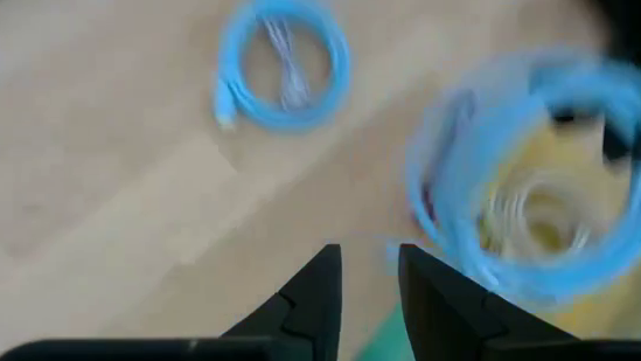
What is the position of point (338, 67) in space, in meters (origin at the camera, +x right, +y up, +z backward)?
(0.019, 0.119, -0.401)

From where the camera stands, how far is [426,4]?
1.514 ft

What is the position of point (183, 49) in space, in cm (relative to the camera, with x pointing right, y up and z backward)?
(-13.6, 13.0, -38.4)

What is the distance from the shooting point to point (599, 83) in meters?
0.246

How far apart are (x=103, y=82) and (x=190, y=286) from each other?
0.689 ft

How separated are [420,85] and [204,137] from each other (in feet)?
0.831

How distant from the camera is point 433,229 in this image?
427 mm

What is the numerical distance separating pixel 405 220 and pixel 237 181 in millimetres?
189

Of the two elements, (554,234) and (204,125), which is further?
(554,234)

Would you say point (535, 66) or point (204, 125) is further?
point (535, 66)

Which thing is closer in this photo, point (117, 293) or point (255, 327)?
point (255, 327)

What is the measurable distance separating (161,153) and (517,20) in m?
0.472

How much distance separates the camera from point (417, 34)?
453 millimetres

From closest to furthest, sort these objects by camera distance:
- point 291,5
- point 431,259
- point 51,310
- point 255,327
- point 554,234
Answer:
point 255,327
point 431,259
point 51,310
point 291,5
point 554,234

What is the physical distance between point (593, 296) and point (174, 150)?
54.7cm

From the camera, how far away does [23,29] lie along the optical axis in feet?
1.152

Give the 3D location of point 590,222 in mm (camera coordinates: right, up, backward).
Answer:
(325, -51, -439)

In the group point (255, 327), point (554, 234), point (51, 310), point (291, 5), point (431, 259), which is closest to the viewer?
point (255, 327)

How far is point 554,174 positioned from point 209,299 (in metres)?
0.438

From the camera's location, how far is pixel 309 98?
41.1 cm

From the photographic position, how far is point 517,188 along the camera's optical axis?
1.386 ft

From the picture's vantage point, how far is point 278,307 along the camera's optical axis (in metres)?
0.068

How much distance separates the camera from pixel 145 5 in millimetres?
379
